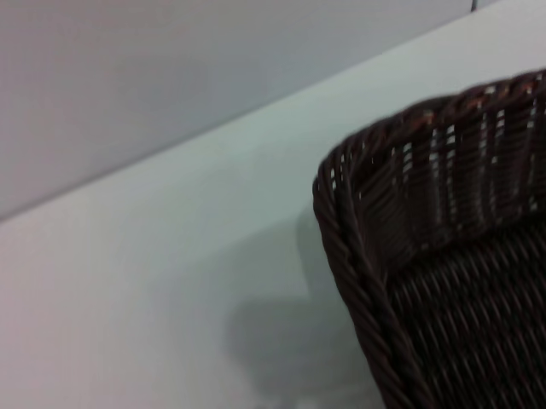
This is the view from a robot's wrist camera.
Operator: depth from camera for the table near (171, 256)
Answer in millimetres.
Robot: roughly 387 mm
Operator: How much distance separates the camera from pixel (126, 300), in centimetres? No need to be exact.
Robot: roughly 38 cm
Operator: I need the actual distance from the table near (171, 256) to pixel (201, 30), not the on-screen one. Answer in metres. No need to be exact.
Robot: roughly 0.16 m
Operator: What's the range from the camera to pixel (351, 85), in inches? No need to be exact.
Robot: roughly 17 in
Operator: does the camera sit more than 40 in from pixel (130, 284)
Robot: no
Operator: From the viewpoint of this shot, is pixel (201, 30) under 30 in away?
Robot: yes
